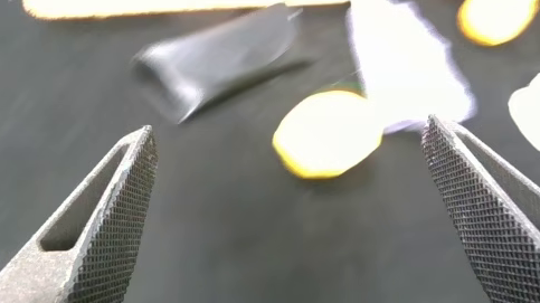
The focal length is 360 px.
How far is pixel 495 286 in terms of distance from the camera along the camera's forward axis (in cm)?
9.0

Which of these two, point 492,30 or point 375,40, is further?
point 492,30

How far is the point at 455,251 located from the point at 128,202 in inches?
11.33

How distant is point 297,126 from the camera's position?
288 millimetres

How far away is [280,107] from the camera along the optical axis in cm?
34.4

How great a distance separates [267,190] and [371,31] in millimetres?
223

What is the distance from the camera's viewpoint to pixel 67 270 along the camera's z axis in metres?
0.071

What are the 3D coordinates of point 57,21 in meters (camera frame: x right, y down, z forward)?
(-0.215, -0.131, 0.355)

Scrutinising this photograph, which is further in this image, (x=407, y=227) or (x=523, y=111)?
(x=523, y=111)

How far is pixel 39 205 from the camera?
0.836 ft

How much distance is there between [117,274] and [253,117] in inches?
9.81

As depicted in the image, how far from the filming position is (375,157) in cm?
33.5

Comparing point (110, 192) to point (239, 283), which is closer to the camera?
point (110, 192)

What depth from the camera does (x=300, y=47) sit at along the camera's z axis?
0.385 meters

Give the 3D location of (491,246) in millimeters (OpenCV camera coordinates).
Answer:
(55, 24, 91)

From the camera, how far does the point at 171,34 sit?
37.1cm

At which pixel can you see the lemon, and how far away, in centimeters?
[329,132], 28.2 centimeters

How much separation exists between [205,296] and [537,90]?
1.381 feet
